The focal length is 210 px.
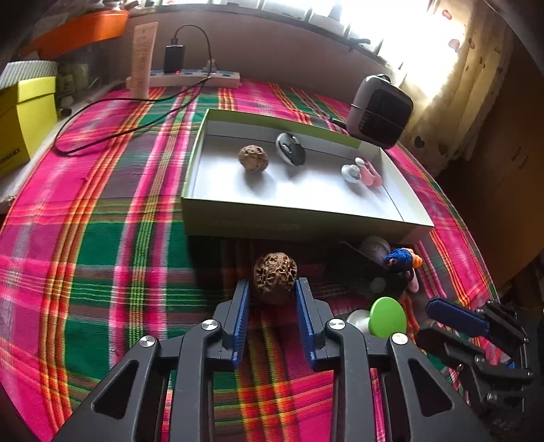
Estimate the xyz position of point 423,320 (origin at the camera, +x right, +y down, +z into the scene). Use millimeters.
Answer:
(143, 85, 145)

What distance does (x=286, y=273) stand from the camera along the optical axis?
0.373ft

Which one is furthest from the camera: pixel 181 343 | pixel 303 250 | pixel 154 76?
pixel 154 76

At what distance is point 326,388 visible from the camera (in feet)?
0.327

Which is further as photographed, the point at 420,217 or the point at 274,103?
the point at 274,103

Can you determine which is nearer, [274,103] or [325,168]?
[325,168]

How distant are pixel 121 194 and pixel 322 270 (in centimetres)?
17.7

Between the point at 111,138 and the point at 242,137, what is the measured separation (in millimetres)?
163

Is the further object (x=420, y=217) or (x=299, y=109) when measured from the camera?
(x=299, y=109)

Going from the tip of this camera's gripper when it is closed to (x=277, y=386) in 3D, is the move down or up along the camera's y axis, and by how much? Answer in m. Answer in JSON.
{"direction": "down", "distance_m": 0.054}

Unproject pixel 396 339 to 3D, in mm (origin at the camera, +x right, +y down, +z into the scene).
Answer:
(47, 41, 62)

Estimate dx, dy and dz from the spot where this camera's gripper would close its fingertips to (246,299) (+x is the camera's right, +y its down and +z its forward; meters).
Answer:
(-0.013, 0.000, -0.028)

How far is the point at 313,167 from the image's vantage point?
0.230 metres

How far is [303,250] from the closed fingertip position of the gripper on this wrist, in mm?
42

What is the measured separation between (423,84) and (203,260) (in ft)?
2.958

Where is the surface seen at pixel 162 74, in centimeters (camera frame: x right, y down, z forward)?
(-23.2, -33.1, 30.4)

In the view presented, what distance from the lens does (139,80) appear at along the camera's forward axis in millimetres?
224

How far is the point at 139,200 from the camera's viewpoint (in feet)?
0.476

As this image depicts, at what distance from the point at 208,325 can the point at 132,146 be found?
21.2 centimetres

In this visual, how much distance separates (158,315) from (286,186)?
0.503 feet

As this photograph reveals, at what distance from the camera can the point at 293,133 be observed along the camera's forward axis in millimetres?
232

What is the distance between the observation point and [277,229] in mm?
144

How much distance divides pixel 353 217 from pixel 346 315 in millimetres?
71

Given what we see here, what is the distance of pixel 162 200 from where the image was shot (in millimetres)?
150

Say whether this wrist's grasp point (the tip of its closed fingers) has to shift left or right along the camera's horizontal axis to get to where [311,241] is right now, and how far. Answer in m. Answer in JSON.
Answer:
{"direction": "right", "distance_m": 0.032}

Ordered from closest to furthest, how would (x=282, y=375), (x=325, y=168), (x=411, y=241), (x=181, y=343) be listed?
(x=181, y=343)
(x=282, y=375)
(x=411, y=241)
(x=325, y=168)

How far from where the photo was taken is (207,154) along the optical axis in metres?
0.196
